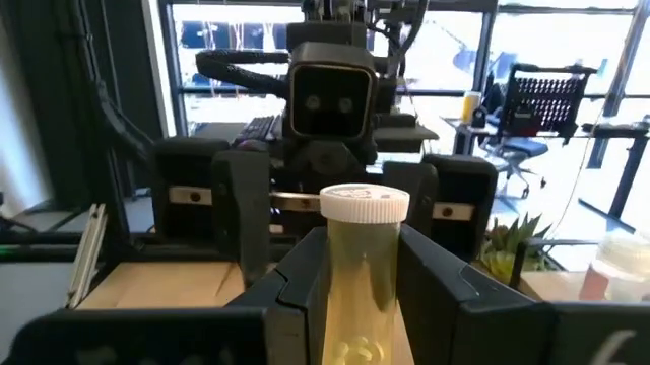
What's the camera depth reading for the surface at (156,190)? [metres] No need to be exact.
0.2 m or so.
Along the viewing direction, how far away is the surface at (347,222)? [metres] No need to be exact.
About 0.1 m from the camera.
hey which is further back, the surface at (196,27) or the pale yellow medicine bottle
Farther: the surface at (196,27)
